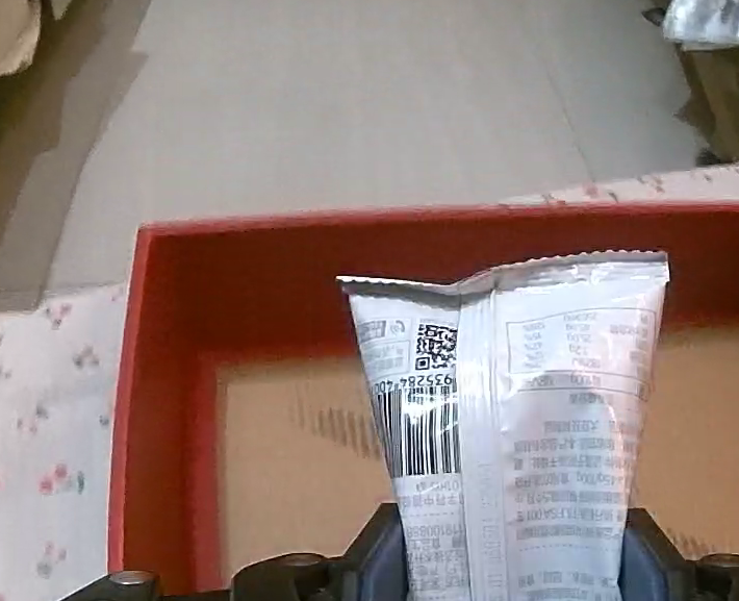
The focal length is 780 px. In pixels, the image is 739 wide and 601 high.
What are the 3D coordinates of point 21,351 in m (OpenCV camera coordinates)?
(-0.153, 0.019, 0.316)

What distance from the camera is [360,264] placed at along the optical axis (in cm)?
29.5

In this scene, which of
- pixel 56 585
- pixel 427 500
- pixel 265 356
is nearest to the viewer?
pixel 427 500

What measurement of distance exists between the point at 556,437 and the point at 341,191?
72.2cm

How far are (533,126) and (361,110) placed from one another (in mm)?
213

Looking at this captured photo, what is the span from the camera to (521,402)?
0.145 m

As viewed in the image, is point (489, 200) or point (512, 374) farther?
point (489, 200)

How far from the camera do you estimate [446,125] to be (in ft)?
3.045

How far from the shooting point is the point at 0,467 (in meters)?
0.282

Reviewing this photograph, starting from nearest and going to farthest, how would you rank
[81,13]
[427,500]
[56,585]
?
[427,500] < [56,585] < [81,13]

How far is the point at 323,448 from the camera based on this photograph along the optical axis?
0.293 metres

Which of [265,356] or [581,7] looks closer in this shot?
[265,356]

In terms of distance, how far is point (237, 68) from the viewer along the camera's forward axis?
101.0 cm

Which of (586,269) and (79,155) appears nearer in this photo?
(586,269)

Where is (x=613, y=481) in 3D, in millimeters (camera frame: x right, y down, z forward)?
(44, 33, 135)

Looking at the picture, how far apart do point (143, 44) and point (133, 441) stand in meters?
0.967

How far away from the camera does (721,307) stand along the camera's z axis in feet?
1.089

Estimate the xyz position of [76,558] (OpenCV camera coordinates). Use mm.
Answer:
(-111, 91, 262)

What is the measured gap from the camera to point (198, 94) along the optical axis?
96.7 centimetres

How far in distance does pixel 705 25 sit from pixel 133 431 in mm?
845

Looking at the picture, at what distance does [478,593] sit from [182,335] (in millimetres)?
192

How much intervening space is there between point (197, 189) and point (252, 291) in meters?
0.576

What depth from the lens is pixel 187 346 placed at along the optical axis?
0.303m
